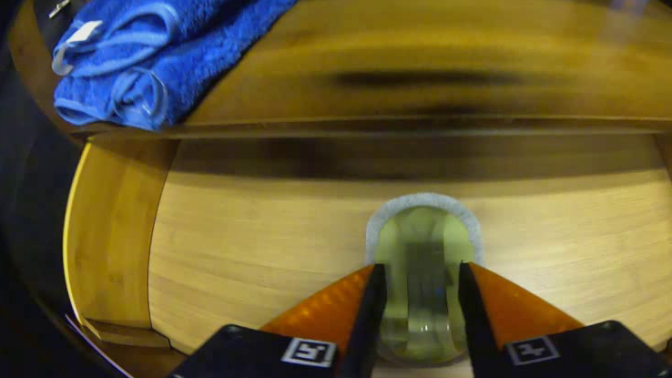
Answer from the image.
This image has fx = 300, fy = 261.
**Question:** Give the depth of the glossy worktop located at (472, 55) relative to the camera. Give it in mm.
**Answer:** Approximately 104 mm

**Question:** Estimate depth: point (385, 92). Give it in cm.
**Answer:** Approximately 10.7 cm

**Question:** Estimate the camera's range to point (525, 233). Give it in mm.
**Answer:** Approximately 171 mm

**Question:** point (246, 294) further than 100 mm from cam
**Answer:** Yes

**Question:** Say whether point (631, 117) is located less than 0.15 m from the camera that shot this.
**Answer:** Yes

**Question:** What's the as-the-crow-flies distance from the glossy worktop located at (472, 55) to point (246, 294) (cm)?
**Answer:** Approximately 23.5 cm

